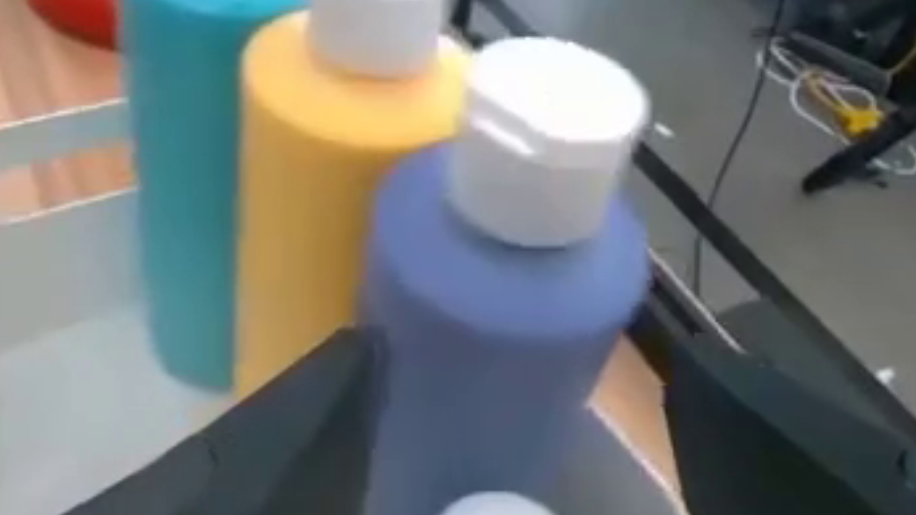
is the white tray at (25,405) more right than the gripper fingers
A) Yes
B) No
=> B
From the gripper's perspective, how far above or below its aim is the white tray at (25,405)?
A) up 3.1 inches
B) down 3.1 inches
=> B
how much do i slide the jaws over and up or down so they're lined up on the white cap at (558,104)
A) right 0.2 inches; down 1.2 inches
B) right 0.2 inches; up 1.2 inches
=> B
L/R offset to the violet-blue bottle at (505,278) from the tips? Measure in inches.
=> left 0.1 inches
